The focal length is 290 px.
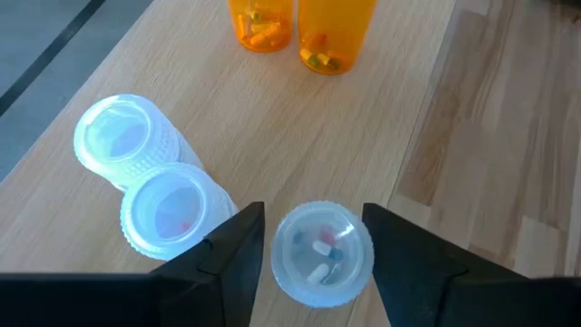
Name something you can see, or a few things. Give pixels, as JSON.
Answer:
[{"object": "clear bottle", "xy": [320, 252]}]

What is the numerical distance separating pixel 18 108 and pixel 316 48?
1504 millimetres

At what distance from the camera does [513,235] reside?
0.29 meters

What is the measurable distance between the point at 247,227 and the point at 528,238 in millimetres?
329

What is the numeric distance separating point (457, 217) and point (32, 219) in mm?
338

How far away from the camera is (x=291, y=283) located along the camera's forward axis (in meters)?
0.08

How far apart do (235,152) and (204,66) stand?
0.210ft

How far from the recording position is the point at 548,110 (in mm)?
342

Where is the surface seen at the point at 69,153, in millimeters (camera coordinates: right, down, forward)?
(-127, -7, 166)

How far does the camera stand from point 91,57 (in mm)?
1254

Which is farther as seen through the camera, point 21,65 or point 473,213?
point 21,65

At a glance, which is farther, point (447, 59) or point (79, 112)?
point (447, 59)

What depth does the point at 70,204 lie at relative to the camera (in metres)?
0.16

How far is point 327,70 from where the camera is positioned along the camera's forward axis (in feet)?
0.60

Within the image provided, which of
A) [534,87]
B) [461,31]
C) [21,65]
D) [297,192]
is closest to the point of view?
[297,192]

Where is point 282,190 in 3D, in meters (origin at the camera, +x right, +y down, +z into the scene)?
(-0.005, 0.013, 0.159)

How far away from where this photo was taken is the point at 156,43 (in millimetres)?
195

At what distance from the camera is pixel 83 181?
0.16 meters
